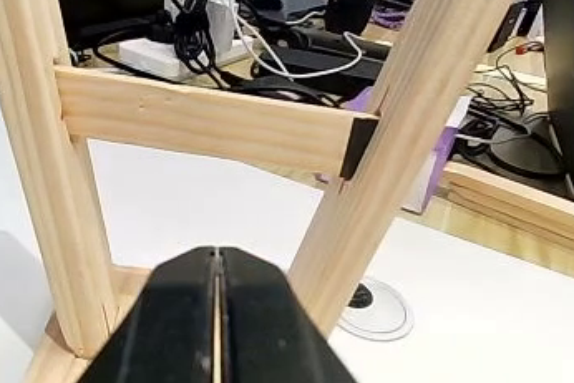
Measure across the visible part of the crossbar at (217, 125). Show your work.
Physical size ~ 10.2 cm
Endpoints: (61, 101), (345, 146)
Apparent size = sqrt((345 - 61)**2 + (146 - 101)**2) = 288 px
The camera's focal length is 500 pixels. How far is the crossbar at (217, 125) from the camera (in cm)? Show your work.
Distance = focal length * physical size / apparent size = 500 * 10.2 / 288 = 17.7 cm
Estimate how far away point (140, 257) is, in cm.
32.0
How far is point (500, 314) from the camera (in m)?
0.32
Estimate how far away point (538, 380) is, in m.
0.28
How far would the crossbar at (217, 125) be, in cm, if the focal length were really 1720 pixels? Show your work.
Distance = focal length * physical size / apparent size = 1720 * 10.2 / 288 = 60.9 cm
